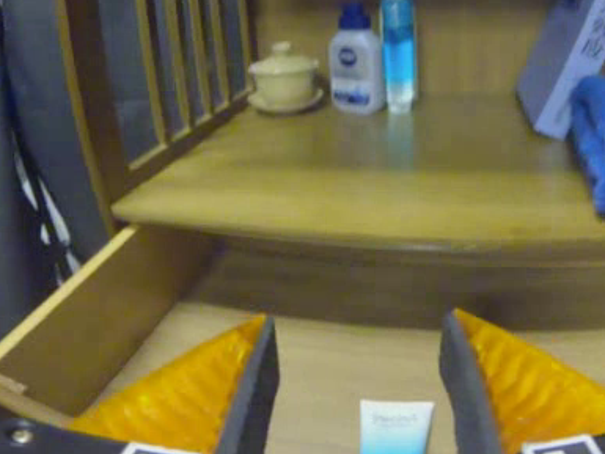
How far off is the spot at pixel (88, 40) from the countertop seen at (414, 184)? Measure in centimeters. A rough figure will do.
28 centimetres
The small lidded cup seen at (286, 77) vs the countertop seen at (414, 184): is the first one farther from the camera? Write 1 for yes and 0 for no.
1
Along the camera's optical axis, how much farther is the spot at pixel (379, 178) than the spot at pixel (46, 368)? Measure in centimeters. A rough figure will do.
11 centimetres
